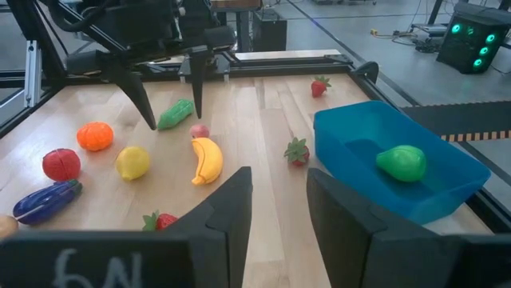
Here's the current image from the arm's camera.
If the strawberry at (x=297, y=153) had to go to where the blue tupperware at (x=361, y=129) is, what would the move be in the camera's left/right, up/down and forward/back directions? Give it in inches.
4.5 to the right, 1.5 up, 1.8 forward

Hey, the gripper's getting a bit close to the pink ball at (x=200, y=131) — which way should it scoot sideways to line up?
left

